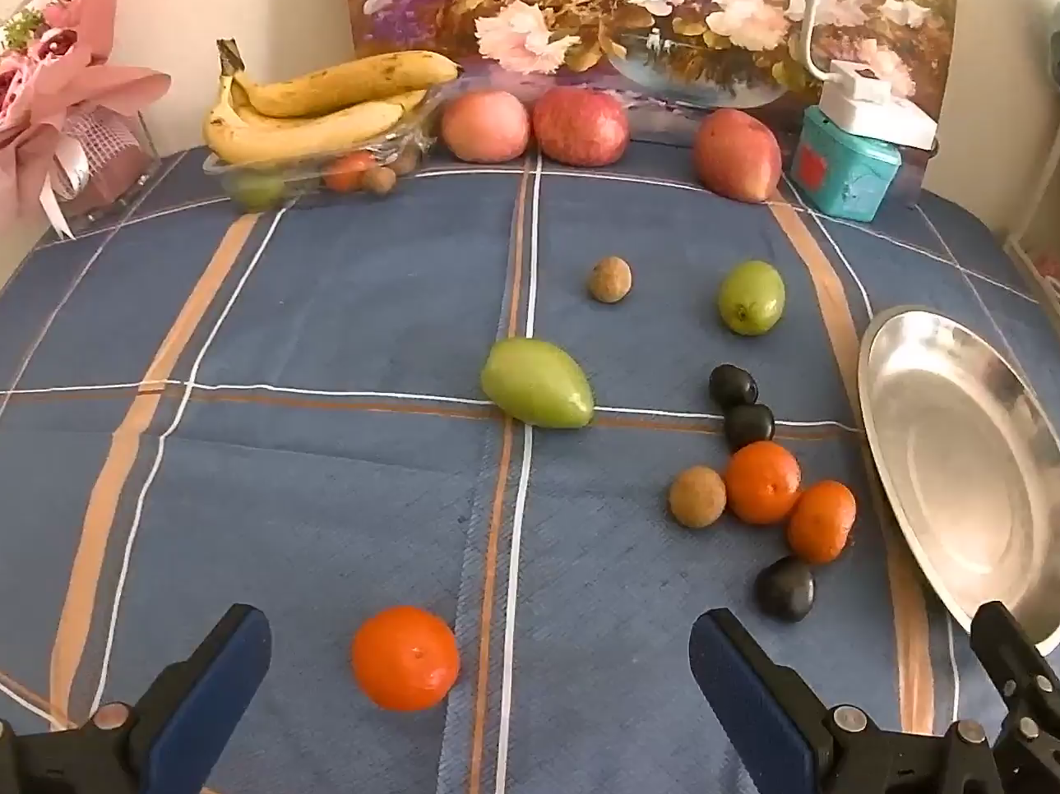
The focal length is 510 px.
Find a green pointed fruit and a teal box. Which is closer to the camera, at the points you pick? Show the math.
Green pointed fruit: pixel (538, 384), depth ≈ 21.2 cm
Teal box: pixel (848, 166), depth ≈ 26.8 cm
Comparison: 21.2 < 26.8
Closer: green pointed fruit
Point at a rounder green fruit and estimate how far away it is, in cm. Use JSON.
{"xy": [752, 297], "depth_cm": 23.0}
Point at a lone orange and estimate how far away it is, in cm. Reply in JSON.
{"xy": [406, 657], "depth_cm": 16.1}
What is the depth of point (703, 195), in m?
0.319
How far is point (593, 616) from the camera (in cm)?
18.9
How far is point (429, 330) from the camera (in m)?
0.266
